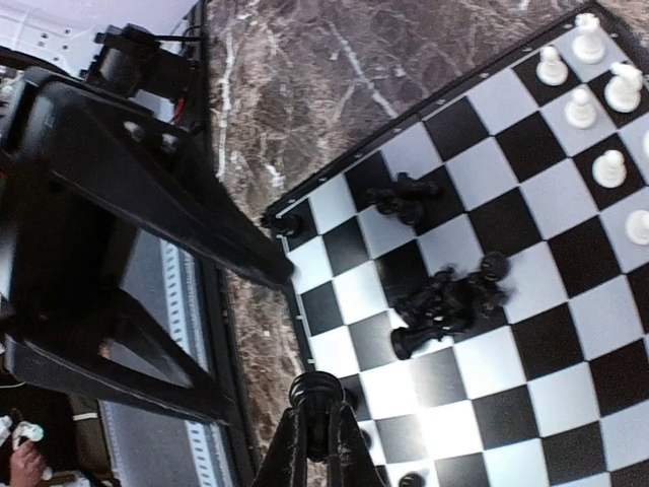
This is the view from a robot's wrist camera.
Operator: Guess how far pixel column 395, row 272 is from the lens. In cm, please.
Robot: Estimated at 20 cm.
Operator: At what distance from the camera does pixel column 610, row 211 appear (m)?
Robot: Roughly 0.12 m.
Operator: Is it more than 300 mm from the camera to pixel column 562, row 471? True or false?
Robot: false
